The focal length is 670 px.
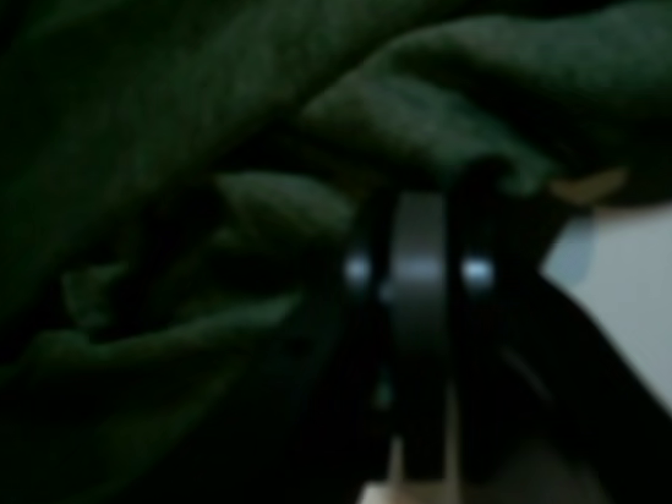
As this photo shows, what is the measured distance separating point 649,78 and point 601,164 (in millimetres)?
19

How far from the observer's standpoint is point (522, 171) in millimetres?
110

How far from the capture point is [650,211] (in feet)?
0.338

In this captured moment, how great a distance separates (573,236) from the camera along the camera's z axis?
0.109 meters

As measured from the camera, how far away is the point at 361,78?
0.123 meters

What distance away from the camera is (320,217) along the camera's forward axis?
136 mm

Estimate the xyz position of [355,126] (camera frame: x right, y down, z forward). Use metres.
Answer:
(0.004, -0.022, 0.123)

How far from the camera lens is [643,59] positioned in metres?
0.091

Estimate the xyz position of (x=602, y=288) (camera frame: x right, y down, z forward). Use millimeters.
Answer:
(45, 6, 107)

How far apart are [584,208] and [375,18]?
4.9cm

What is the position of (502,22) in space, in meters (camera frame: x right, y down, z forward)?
(0.027, -0.036, 0.106)

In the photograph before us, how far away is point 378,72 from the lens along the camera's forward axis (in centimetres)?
12.1

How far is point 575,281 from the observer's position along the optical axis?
0.359 ft

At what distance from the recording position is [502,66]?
0.343 ft
